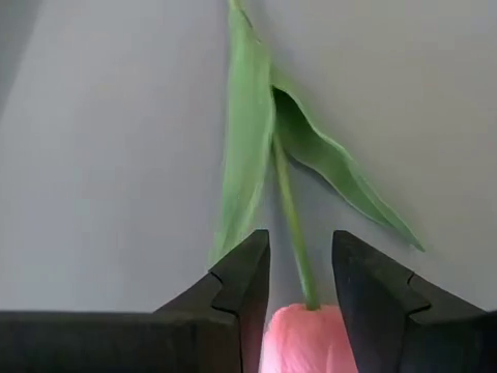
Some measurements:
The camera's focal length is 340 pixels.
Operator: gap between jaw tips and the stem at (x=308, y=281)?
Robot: Approx. 15 millimetres
